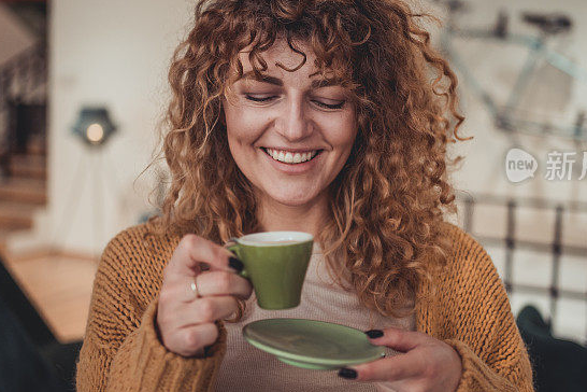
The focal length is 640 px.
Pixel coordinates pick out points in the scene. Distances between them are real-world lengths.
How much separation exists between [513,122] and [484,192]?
495 millimetres

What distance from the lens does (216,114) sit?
3.29 feet

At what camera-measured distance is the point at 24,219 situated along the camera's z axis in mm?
6523

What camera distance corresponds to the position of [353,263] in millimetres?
996

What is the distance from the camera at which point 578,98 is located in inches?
153

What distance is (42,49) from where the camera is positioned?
8057 mm

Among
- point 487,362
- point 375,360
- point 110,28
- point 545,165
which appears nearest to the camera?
point 375,360

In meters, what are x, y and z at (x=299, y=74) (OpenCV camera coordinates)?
(0.01, -0.16, 0.86)

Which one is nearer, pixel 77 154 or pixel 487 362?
pixel 487 362

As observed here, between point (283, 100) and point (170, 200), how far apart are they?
0.27m

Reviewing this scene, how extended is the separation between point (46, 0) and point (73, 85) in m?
1.93

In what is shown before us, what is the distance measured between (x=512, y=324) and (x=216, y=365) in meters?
0.45

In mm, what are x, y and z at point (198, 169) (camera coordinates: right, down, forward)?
(-150, -42, 1013)

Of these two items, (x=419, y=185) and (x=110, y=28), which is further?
(x=110, y=28)

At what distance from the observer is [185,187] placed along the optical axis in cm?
103

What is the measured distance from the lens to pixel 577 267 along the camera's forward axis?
13.0 feet

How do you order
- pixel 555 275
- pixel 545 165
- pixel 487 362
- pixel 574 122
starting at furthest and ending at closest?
pixel 574 122, pixel 555 275, pixel 545 165, pixel 487 362

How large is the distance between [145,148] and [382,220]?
410 centimetres

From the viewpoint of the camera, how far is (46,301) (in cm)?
457

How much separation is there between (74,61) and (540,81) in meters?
4.03

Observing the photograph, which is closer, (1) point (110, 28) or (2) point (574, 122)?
(2) point (574, 122)

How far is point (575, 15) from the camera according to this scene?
149 inches

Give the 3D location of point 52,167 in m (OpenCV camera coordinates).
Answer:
(-2.29, -0.27, 6.14)
